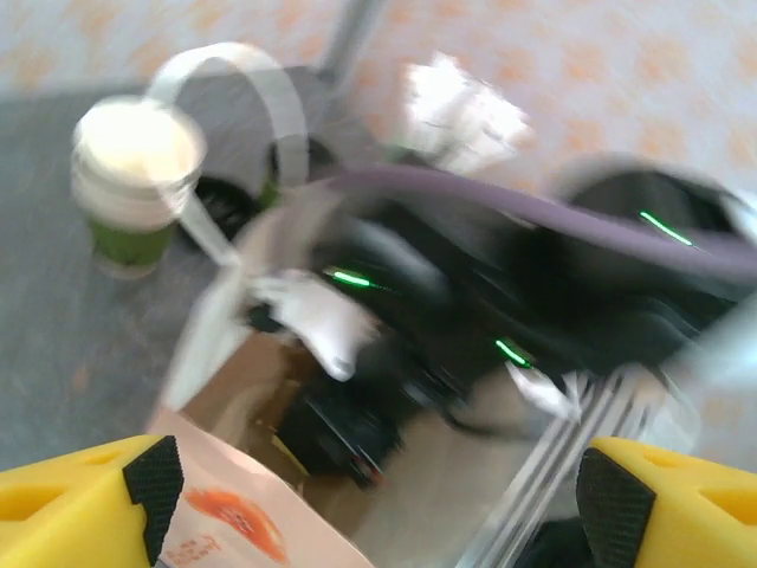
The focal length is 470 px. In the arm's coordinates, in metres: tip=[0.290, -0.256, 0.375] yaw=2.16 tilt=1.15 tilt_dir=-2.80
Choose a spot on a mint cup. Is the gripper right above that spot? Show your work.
Mint cup: at (137, 154)
Where the gripper would land: below the image
Error right in the image ≈ -0.104 m
Error up in the image ≈ 0.278 m
Image right, in the arm's axes = (cos(yaw), sin(yaw)) = (cos(2.16), sin(2.16)) = (-0.556, 0.831)
Image up, in the arm's axes = (-sin(yaw), cos(yaw)) = (-0.831, -0.556)
Move = error right × image right + error up × image up = -0.104 × (-0.556, 0.831) + 0.278 × (-0.831, -0.556) = (-0.173, -0.241) m
New position = tip + move = (0.290, -0.256) + (-0.173, -0.241) = (0.117, -0.497) m
Distance to move = √((-0.173)² + (-0.241)²) = 0.297 m
Lined up (within 0.02 m)? 0.297 ≥ 0.02, so no
